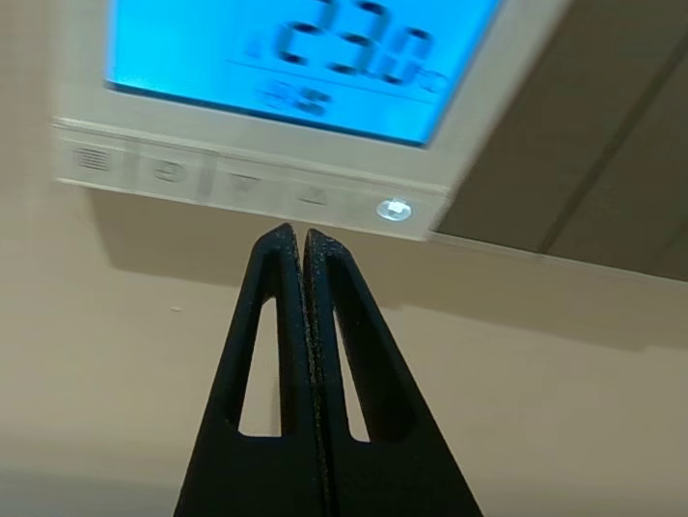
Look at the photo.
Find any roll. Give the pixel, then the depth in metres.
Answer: I can't see the roll here.
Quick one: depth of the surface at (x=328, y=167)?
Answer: 0.135 metres.
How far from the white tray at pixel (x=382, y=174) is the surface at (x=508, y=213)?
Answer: There isn't a white tray in this view.
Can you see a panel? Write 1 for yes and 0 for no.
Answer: 1
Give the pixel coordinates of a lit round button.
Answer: (x=394, y=211)
